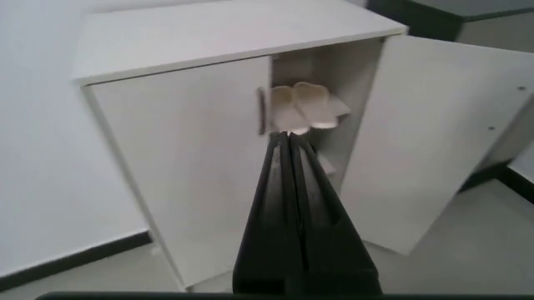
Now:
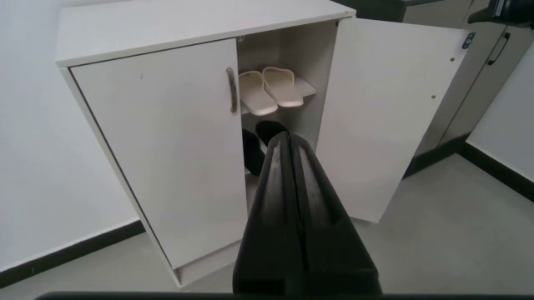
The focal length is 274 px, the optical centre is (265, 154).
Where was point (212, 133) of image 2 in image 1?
[236, 155]
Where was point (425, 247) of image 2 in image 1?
[458, 284]
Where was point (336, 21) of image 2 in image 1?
[383, 38]
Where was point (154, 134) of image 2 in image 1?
[175, 155]
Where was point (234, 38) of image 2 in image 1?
[269, 56]
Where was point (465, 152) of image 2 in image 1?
[505, 177]
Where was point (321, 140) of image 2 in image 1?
[353, 164]
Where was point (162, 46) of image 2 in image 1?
[189, 63]
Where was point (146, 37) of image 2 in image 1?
[172, 52]
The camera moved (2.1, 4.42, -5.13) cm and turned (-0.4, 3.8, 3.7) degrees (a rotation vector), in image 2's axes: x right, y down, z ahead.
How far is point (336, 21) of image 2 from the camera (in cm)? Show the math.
Match in image 1: (383, 38)
Lens distortion: small
With the camera's turn undone = (383, 38) rotated by (0.4, -3.8, -3.7) degrees = (355, 32)
Parallax in x = 355 - 336 = 19 px
Pixels from centre = 355 - 265 = 90 px
Depth = (focal length · move right - pixels from centre · move ahead) / parallax = (274 · 2.1 - 90 · (-5.13)) / 19 = (575.4 - (-461.7)) / 19 = 1037.1 / 19 = 54.6 cm
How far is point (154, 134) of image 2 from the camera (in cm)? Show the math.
Match in image 1: (175, 155)
Lens distortion: small
With the camera's turn undone = (175, 155) rotated by (0.4, -3.8, -3.7) degrees = (155, 160)
Parallax in y = 160 - 134 = 26 px
Pixels from centre = 160 - 154 = 6 px
Depth = (focal length · move down - pixels from centre · move ahead) / parallax = (274 · 4.42 - 6 · (-5.13)) / 26 = (1211.08 - (-30.78)) / 26 = 1241.86 / 26 = 47.8 cm
